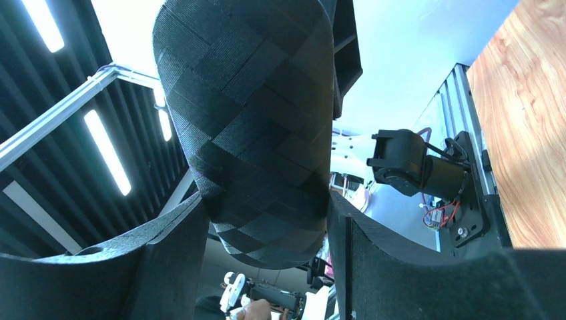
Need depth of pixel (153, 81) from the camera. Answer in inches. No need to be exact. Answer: 35 in
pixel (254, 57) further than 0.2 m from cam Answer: No
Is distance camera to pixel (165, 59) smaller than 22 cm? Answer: Yes
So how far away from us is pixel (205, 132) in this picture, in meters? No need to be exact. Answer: 0.11 m
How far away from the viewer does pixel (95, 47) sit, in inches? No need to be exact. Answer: 91 in
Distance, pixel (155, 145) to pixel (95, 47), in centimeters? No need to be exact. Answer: 146 cm
